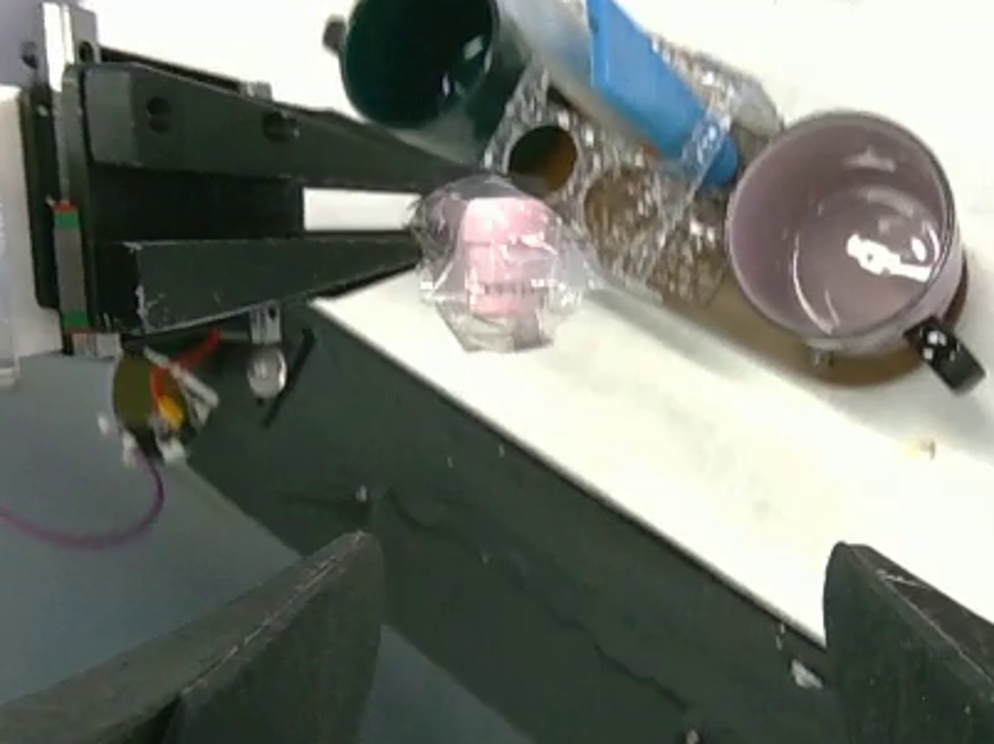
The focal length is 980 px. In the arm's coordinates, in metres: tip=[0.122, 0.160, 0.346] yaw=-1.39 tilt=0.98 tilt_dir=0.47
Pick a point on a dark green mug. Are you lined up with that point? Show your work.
Dark green mug: pixel (429, 53)
Spot straight below the gripper: (890, 507)
Error right in the picture ≈ -0.228 m
Error up in the picture ≈ 0.239 m
Picture right, in the arm's axes = (cos(yaw), sin(yaw)) = (cos(-1.39), sin(-1.39)) = (0.180, -0.984)
Picture up, in the arm's axes = (-sin(yaw), cos(yaw)) = (0.984, 0.180)
Move = error right × picture right + error up × picture up = -0.228 × (0.180, -0.984) + 0.239 × (0.984, 0.180) = (0.194, 0.267) m
New position = tip + move = (0.122, 0.160) + (0.194, 0.267) = (0.316, 0.427) m
Length of the move = √(0.194² + 0.267²) = 0.330 m
Lined up (within 0.02 m)? 0.330 ≥ 0.02, so no
